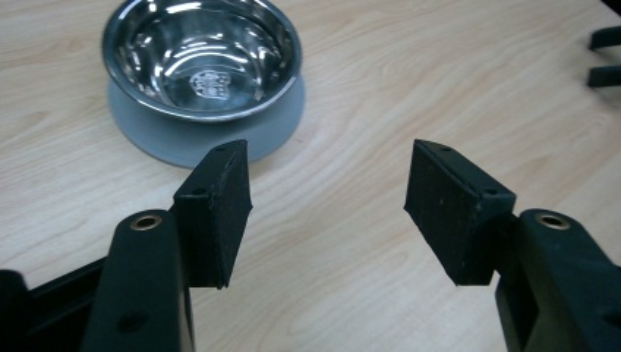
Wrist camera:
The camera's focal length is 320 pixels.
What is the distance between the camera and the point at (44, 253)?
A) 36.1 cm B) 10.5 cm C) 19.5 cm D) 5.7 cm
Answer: C
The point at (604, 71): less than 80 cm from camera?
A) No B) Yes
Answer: B
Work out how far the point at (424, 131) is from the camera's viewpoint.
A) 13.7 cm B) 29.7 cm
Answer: B
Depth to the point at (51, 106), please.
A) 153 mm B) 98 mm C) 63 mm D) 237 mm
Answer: D
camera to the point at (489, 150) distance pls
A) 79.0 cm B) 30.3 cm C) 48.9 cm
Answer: B
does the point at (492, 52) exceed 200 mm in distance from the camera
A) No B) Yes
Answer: B
